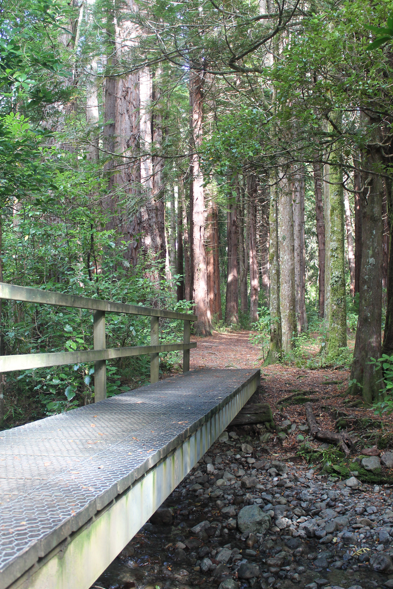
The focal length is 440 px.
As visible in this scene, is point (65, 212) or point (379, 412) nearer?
point (379, 412)

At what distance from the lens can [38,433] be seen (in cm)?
349

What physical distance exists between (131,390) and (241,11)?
20.4 ft

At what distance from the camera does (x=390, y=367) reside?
5.50m

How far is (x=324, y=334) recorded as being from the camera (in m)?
11.6

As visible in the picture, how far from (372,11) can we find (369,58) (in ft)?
1.52

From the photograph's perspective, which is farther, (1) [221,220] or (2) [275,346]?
(1) [221,220]

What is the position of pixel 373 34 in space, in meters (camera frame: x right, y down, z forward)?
(2.16, -3.17, 5.34)

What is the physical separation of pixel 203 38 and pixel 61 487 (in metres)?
7.52

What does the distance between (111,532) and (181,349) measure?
521 cm

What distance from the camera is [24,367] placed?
338 cm

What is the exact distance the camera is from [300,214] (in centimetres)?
1929

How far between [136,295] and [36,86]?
394 cm

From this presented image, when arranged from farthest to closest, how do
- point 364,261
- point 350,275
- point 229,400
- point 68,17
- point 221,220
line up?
point 221,220 → point 350,275 → point 68,17 → point 364,261 → point 229,400

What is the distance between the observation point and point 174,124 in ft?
30.8

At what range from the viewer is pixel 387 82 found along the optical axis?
215 inches

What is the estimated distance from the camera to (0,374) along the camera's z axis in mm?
6335

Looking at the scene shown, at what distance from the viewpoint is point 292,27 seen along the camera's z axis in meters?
8.78

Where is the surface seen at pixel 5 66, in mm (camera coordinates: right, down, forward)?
(-2634, -3140, 6009)

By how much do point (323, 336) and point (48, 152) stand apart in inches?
347

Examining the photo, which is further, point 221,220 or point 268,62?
point 221,220

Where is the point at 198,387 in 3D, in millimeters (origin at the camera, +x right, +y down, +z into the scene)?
(32, 1305, 6187)

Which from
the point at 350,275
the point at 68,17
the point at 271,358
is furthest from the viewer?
the point at 350,275
